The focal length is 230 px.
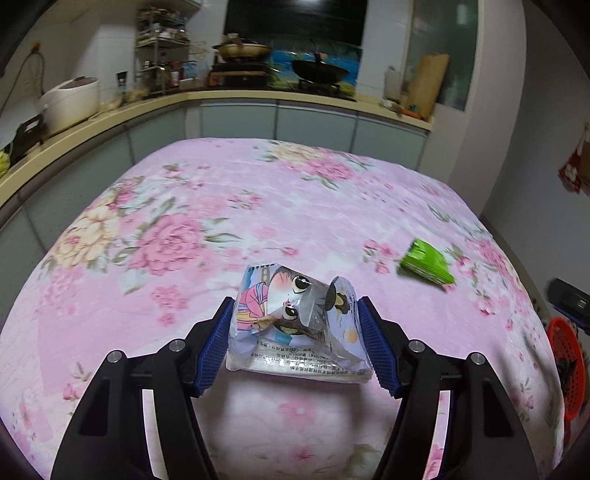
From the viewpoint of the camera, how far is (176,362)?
0.202 feet

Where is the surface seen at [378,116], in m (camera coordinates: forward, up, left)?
(0.873, 0.593, -0.384)

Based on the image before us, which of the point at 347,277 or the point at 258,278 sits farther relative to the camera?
the point at 347,277

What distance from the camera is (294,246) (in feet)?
0.700

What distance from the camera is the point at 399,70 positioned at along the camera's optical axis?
107.8cm

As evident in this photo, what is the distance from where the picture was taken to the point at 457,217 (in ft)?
1.025

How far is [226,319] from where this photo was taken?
9.4 centimetres

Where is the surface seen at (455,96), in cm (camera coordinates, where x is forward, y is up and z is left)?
(64.4, 65.5, -70.8)

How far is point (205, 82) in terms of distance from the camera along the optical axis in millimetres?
1070

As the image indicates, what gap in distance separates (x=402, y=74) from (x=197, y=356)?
1.743 m

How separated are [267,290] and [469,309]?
20.5 cm

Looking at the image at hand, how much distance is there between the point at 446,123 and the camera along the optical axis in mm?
742

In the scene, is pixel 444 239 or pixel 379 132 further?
pixel 379 132

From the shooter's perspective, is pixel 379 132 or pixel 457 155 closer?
pixel 457 155

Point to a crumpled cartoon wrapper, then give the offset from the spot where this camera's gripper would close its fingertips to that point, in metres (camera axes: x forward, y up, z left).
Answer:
[295,321], offset (-0.042, 0.004, 0.000)

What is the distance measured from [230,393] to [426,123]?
1.215 metres

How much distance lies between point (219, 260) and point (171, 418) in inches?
6.14

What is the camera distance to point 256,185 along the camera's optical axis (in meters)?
0.292
